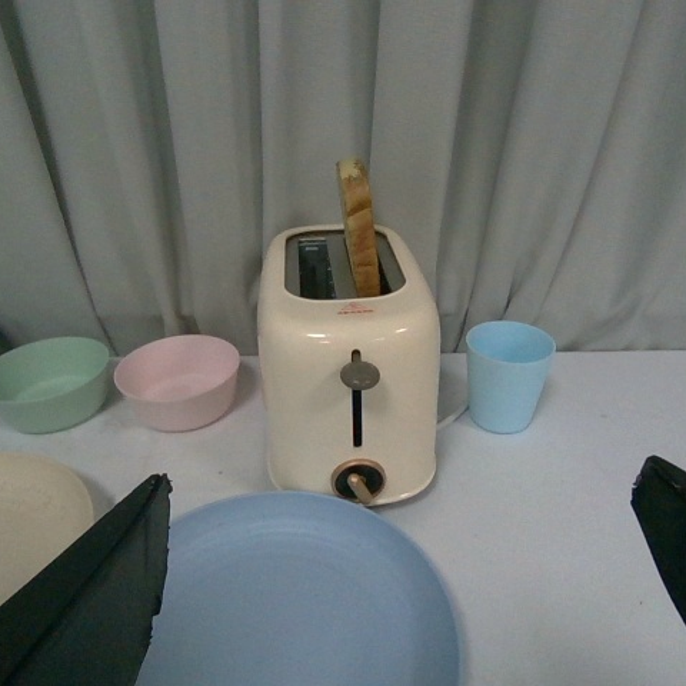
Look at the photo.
### Could you tell me whether the light blue cup would fit into a gap 200 millimetres wide? Reply YES or NO.
YES

### Can u tell how long the light blue cup is
In mm, please. A rough figure will do. Write numbers in words.
one hundred one millimetres

### Which has the lower depth value, the light blue cup or the toaster?
the toaster

### depth of the light blue plate
In mm, please. A rough figure will do. Write numbers in words.
three hundred seventy-two millimetres

